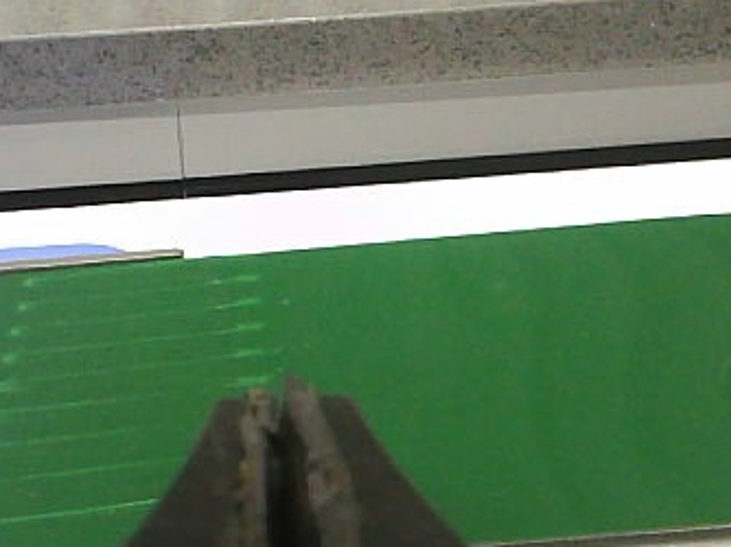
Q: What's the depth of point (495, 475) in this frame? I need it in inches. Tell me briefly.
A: The camera sees point (495, 475) at a depth of 10.9 in.
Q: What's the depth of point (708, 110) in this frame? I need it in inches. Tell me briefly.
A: The camera sees point (708, 110) at a depth of 23.3 in.
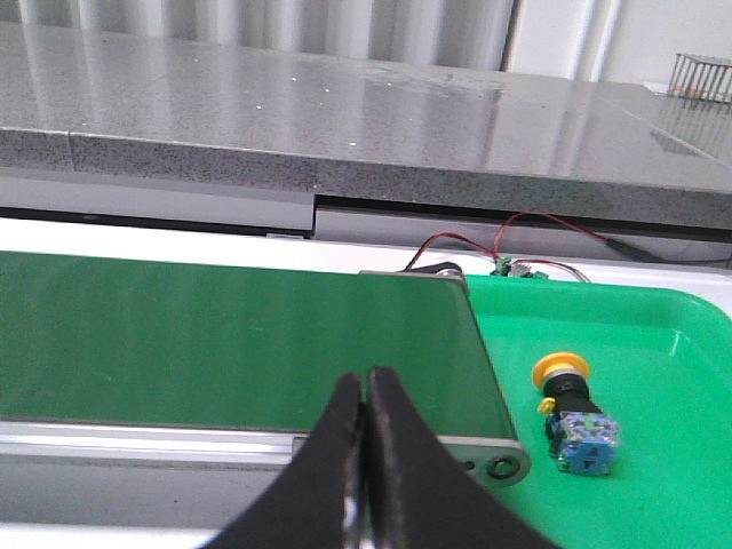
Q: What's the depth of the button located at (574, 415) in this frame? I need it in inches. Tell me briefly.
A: The camera sees the button located at (574, 415) at a depth of 13.6 in.
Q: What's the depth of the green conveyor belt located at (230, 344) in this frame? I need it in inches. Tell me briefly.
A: The camera sees the green conveyor belt located at (230, 344) at a depth of 12.4 in.
